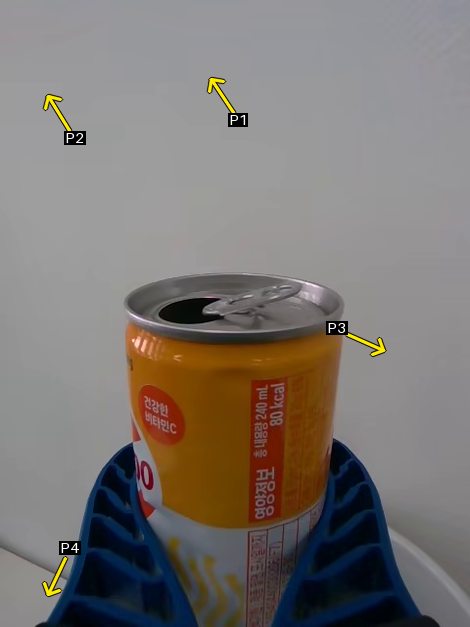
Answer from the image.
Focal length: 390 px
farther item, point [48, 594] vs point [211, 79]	Point [48, 594]
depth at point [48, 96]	33.0 cm
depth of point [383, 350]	25.6 cm
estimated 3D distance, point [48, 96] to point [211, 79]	16.4 cm
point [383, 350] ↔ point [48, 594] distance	51.8 cm
